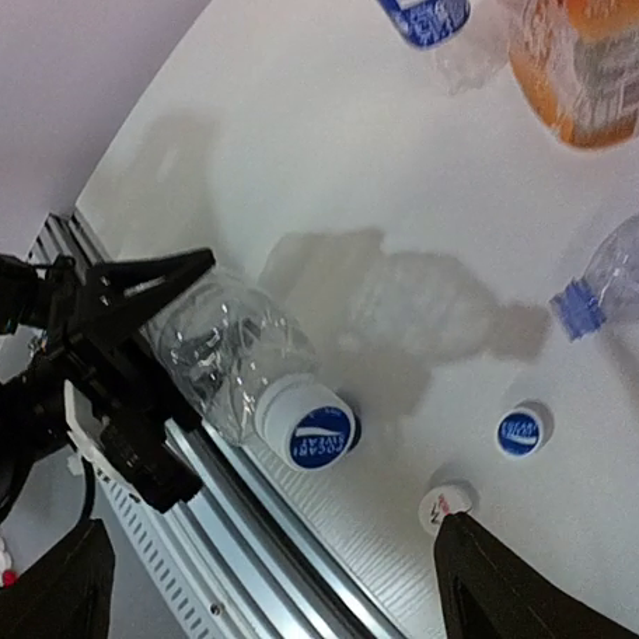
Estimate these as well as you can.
Q: Which would a vertical shutter slit moving right-to-left across the frame expose first, the blue cap seen at (576, 306) or the white cap seen at (444, 499)?
A: the blue cap
Q: Which half of the frame is the worse place to drop a tool that must not touch the white cap seen at (444, 499), left or right?
A: right
Q: Would at least one of these be false in the camera view: 'the blue cap seen at (576, 306) is right of the gripper', 'the gripper is left of the blue cap seen at (576, 306)'?
A: no
Q: Should a rope on the blue-logo cap seen at (520, 432) be pulled leftwards to centre it in the frame?
A: yes
Q: After a quarter turn clockwise of the image, which of the white cap seen at (444, 499) or the blue cap seen at (576, 306) lies closer to the right edge?
A: the blue cap
Q: If the gripper moved right, as seen from its wrist camera, would that carry it toward the blue-logo cap seen at (520, 432)?
A: yes
